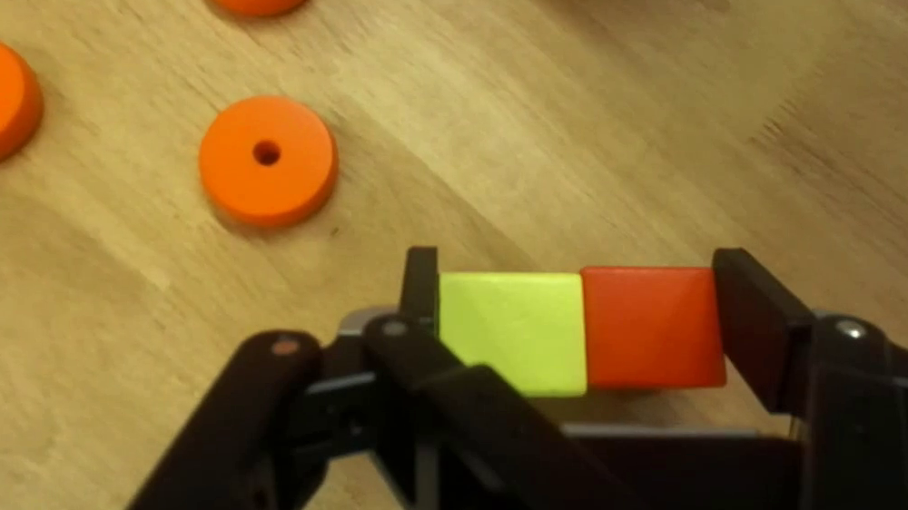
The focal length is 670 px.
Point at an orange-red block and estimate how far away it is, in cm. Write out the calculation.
Pixel: (652, 316)
Opposite edges: (585, 328), (718, 325)
Apparent size = √((718 - 585)² + (328 - 325)²) = 133 px
Real size ≈ 3.2 cm
Depth = focal length × real size / apparent size = 670 × 3.2 / 133 = 16.1 cm
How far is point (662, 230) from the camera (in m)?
0.200
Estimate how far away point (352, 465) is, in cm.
17.2
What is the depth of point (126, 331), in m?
0.174
